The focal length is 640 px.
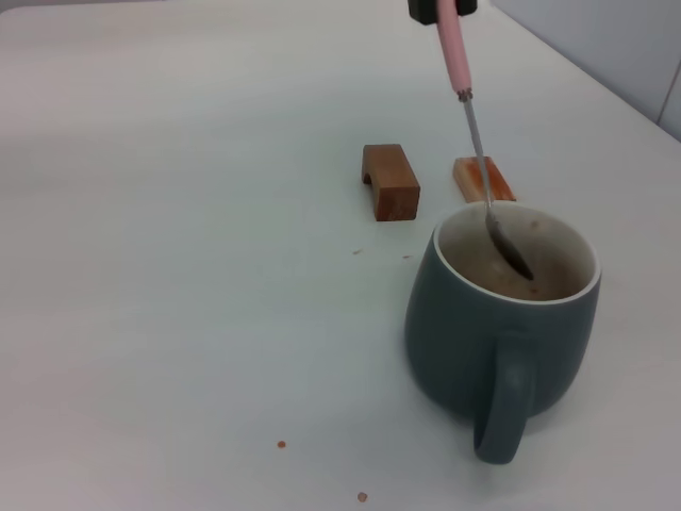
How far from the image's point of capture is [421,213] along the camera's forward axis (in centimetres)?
48.0

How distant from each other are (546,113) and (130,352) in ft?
1.477

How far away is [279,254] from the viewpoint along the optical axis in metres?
0.432

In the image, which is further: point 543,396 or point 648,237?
point 648,237

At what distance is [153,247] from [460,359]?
22.5 centimetres

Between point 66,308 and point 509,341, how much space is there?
0.834 ft

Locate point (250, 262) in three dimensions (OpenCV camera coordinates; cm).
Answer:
(-6.4, 0.4, 42.4)

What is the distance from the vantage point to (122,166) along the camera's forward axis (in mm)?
501

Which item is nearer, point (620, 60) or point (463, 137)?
point (463, 137)

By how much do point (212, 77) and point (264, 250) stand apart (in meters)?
0.273

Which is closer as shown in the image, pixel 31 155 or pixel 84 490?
pixel 84 490

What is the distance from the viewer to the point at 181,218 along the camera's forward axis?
45.6 cm

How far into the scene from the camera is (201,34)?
2.336 feet

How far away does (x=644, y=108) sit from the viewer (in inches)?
24.91

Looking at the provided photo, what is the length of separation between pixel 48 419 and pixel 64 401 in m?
0.012

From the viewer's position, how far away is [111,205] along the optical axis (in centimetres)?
46.1

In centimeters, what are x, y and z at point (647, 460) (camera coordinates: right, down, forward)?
(15.1, 10.2, 32.7)

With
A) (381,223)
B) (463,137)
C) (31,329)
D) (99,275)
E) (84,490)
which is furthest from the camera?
(463,137)

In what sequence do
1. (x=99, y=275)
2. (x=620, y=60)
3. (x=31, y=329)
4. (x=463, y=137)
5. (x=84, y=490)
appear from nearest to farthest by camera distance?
(x=84, y=490) < (x=31, y=329) < (x=99, y=275) < (x=463, y=137) < (x=620, y=60)

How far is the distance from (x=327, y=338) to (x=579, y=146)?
32.9 centimetres

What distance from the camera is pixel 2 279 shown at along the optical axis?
395 mm

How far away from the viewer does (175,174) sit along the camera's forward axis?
49.8 cm

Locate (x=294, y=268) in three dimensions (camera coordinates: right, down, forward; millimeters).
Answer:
(-35, 8, 422)
